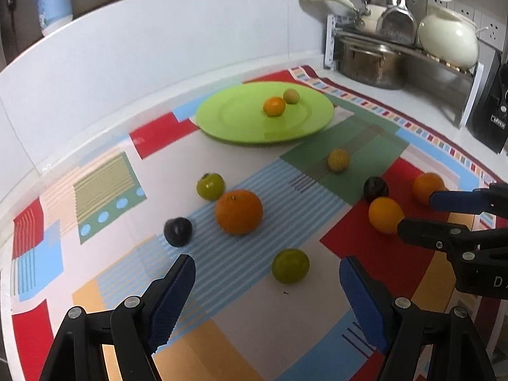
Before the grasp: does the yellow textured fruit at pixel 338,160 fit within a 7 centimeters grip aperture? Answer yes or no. Yes.
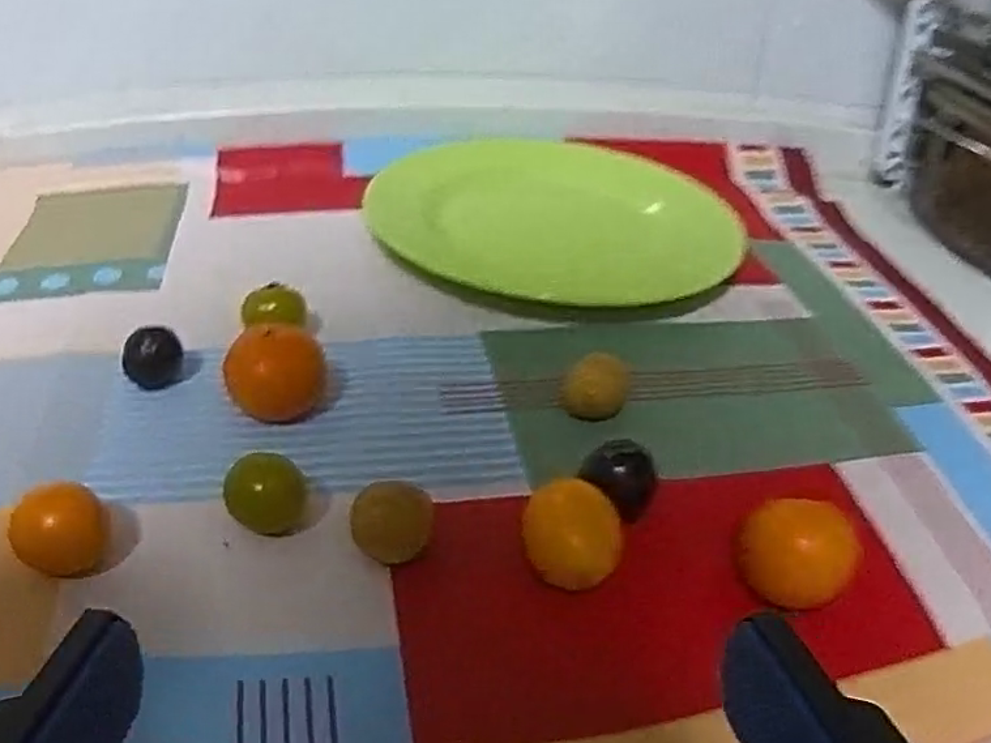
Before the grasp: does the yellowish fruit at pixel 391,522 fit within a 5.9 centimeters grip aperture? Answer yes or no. Yes.
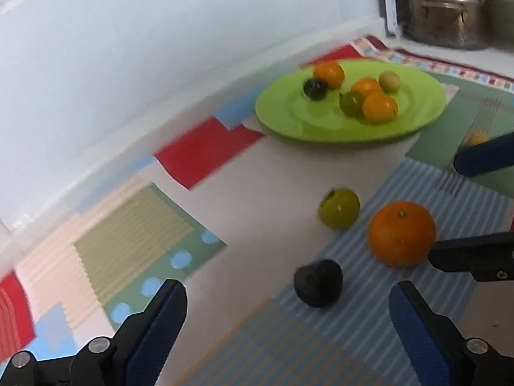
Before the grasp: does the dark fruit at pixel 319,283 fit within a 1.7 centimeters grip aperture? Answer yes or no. No.
